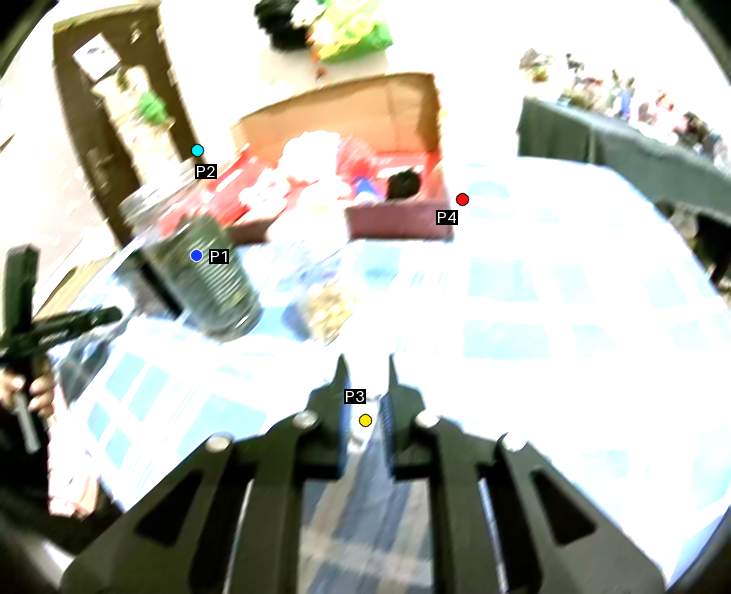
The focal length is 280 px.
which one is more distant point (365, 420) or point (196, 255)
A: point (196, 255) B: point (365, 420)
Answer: A: point (196, 255)
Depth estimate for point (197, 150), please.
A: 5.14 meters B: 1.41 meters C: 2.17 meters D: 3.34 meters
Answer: B: 1.41 meters
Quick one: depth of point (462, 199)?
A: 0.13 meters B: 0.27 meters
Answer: B: 0.27 meters
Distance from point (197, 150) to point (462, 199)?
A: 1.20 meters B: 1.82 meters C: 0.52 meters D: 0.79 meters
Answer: B: 1.82 meters
